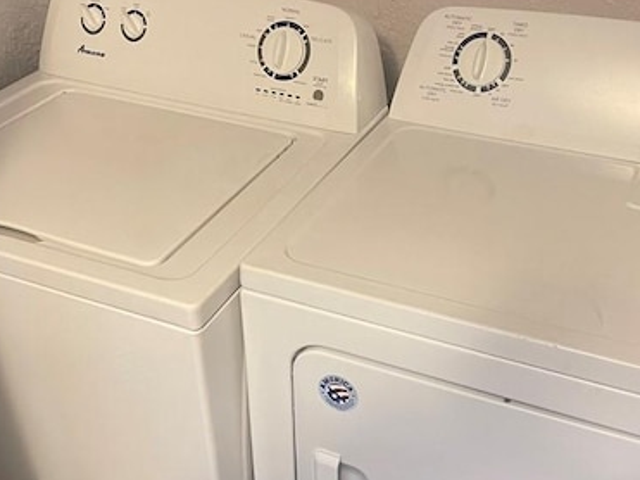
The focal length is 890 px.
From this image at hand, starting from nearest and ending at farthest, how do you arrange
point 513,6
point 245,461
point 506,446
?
1. point 506,446
2. point 245,461
3. point 513,6

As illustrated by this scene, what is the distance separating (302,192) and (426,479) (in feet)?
1.34

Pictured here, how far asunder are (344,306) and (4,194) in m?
0.53

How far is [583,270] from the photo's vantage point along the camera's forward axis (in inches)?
40.0

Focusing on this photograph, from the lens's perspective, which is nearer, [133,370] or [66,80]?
[133,370]

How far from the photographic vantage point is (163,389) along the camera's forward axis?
1.08 meters

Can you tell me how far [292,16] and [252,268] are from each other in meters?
0.51

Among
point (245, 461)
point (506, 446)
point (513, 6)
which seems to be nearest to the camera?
point (506, 446)

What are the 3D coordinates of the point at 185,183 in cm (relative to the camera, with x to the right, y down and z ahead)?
(-18, -8, 122)

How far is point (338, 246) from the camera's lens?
1.07 meters

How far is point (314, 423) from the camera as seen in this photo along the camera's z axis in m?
1.10

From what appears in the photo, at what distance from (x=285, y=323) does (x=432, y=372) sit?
184 mm

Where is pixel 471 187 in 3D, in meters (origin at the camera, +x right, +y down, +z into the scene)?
(0.20, -0.07, 1.19)

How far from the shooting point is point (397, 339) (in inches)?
38.3

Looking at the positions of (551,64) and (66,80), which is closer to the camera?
(551,64)

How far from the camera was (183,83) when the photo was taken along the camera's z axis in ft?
4.79

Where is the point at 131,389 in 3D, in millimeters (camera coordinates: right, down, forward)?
(-238, 189, 1113)

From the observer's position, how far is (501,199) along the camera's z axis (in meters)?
1.16

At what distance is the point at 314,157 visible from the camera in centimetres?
128

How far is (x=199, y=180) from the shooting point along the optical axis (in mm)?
1231

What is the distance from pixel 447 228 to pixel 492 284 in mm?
129

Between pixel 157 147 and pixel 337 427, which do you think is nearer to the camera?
pixel 337 427

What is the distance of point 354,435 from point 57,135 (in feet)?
2.18
